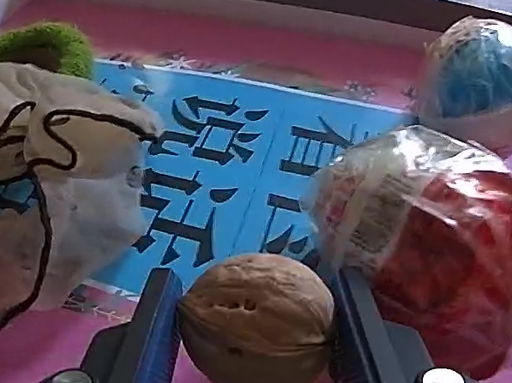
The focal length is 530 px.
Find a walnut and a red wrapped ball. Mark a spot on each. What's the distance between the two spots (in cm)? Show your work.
Walnut: at (256, 333), depth ~ 10.0 cm
Red wrapped ball: at (445, 243), depth ~ 11.0 cm
Offset across the image ~ 4.4 cm
Depth offset = 11.0 - 10.0 = 1.0 cm
Distance = sqrt(offset across the image**2 + depth offset**2) = sqrt(4.4**2 + 1.0**2) = 4.5 cm
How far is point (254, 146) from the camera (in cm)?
20.1
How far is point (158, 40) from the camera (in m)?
0.25
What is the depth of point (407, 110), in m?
0.22
